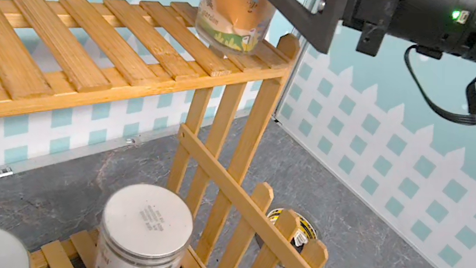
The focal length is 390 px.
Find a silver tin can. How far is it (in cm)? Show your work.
Pixel: (147, 217)
Edge pixels: (99, 226), (182, 257)
Size in pixels = sqrt((182 - 99)^2 + (257 - 226)^2) = 89 px
True size ≈ 7.7 cm
Depth = focal length * true size / size in pixels = 390 * 7.7 / 89 = 33.7 cm
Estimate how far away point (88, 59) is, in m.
0.223
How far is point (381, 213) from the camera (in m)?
0.784
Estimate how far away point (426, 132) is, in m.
0.691
